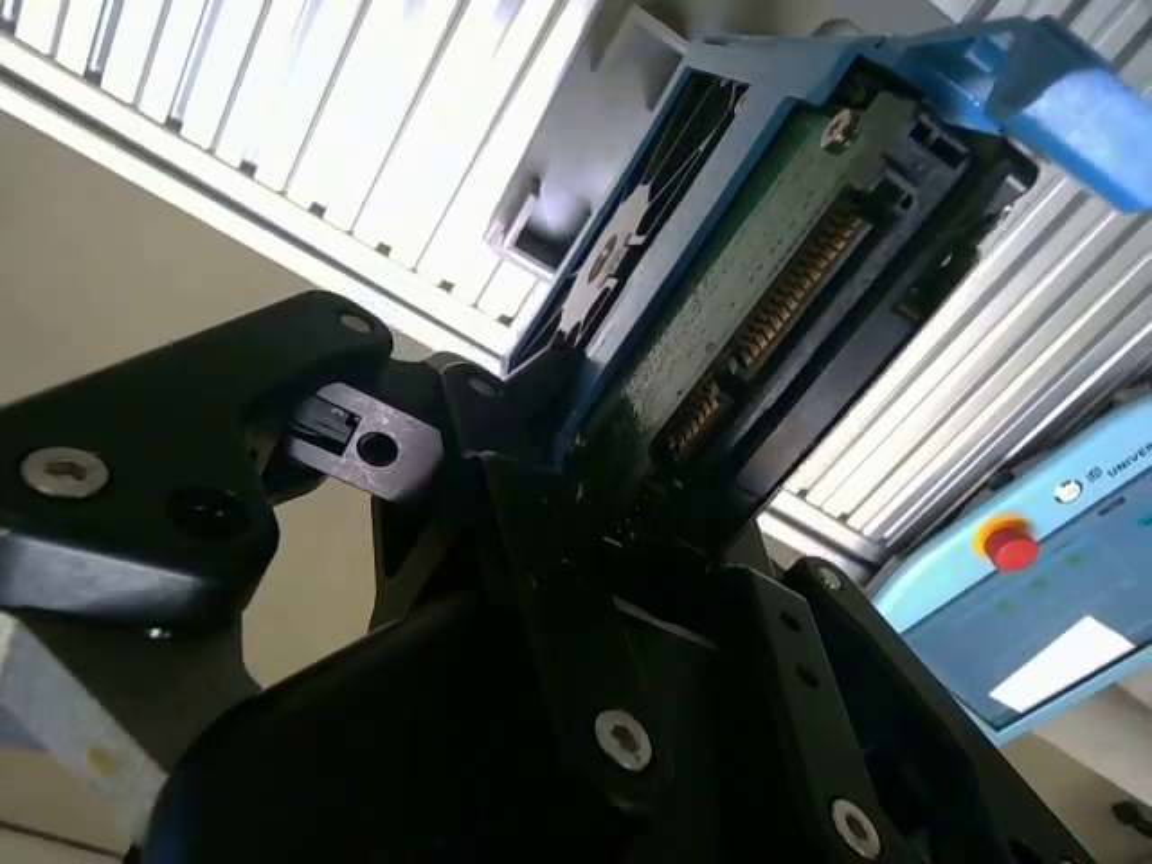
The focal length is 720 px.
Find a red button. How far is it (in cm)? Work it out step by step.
Pixel: (1010, 544)
Endpoints: (994, 564), (1026, 532)
Size in the image = sqrt((1026 - 994)^2 + (564 - 532)^2) = 45 px
Physical size ≈ 2.7 cm
Distance = focal length * physical size / size in the image = 720 * 2.7 / 45 = 43.2 cm
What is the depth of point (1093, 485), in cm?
44.7
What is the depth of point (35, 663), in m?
0.06
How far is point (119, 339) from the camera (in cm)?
130.5
